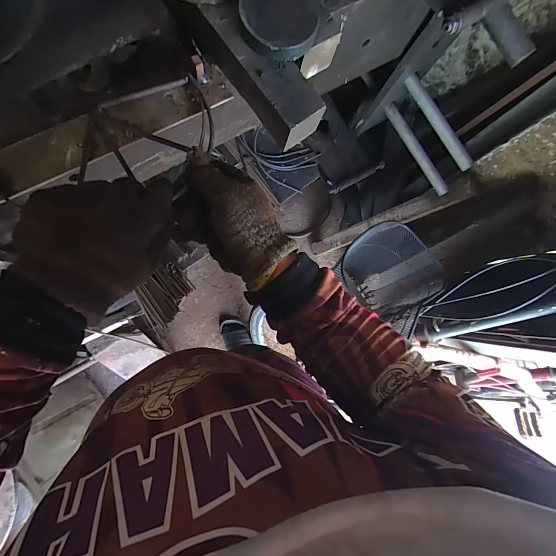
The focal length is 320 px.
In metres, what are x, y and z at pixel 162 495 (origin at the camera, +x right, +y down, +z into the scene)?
(-0.076, 0.143, 0.209)

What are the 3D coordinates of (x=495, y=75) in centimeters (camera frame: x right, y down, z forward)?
(54.2, -50.3, 79.2)

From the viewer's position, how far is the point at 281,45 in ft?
1.019

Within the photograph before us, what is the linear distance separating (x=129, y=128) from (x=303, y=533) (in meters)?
0.379

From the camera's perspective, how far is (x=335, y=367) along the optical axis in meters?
0.321

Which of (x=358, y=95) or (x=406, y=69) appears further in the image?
(x=358, y=95)

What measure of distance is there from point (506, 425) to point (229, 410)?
112.2 centimetres

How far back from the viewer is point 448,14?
15.60 inches

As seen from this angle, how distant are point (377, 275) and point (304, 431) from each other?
1.010 metres

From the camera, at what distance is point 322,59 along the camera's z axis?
1.208 feet

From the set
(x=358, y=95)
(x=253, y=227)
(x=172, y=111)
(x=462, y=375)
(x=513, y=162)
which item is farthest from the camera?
(x=462, y=375)

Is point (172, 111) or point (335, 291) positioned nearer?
point (335, 291)

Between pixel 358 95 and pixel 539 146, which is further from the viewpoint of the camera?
pixel 358 95

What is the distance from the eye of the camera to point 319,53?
355 millimetres

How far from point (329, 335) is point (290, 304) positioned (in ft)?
0.160

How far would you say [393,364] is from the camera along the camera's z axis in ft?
1.002

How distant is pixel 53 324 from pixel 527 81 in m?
0.953

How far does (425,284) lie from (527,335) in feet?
0.895

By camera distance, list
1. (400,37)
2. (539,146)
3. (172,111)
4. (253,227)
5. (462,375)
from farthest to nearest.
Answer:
(462,375) → (539,146) → (400,37) → (172,111) → (253,227)

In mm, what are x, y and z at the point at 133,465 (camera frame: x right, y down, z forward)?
(-107, 138, 235)

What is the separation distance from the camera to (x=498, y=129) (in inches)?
31.07

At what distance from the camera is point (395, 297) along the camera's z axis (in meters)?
1.048

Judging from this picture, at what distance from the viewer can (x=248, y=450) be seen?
9.08 inches
